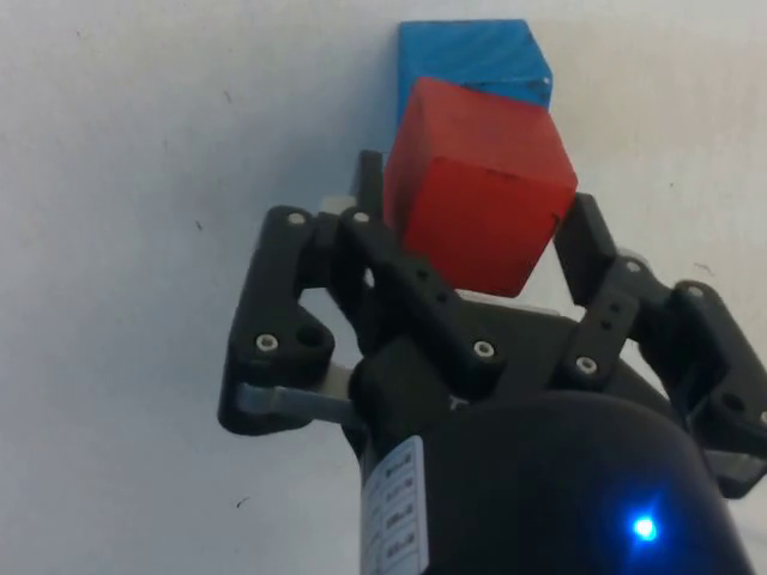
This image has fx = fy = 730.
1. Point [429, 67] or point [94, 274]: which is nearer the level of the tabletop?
point [94, 274]
